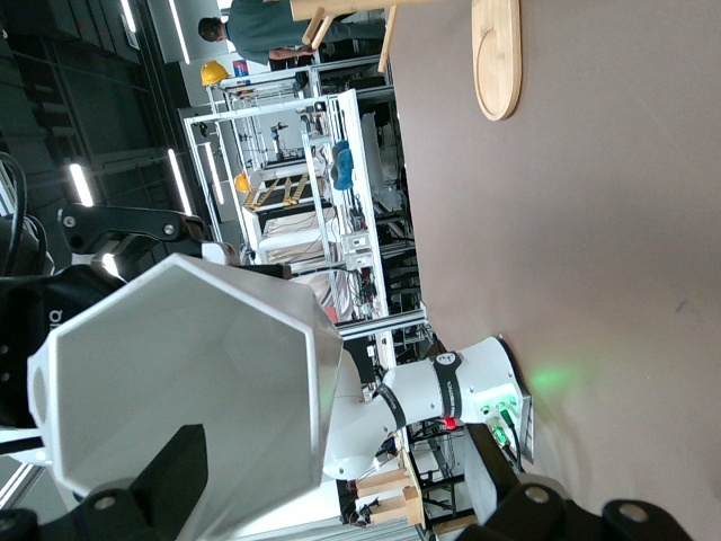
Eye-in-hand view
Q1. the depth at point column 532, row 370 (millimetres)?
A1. 786 millimetres

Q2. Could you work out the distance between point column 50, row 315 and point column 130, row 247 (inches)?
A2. 2.6 inches

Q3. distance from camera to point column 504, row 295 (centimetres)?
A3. 84.7 centimetres

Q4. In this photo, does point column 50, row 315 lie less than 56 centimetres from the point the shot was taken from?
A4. yes

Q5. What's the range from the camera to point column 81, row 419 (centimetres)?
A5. 15.4 centimetres

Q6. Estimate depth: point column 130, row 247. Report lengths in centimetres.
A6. 29.2 centimetres

